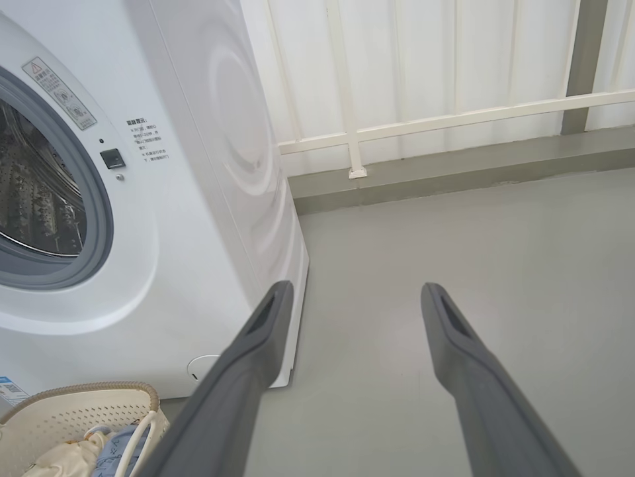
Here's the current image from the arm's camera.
Guess how far the surface at 596,340 is from the lens.
about 51 cm
Guess how far the surface at 299,278 is from the lens.
about 74 cm
Guess how far the surface at 335,329 is from the lens.
about 67 cm
Guess how far the surface at 481,40 is from the lens.
about 93 cm
Guess how far the surface at 627,230 is from the lens.
about 70 cm
Guess how far the surface at 190,289 is from the lens.
about 45 cm
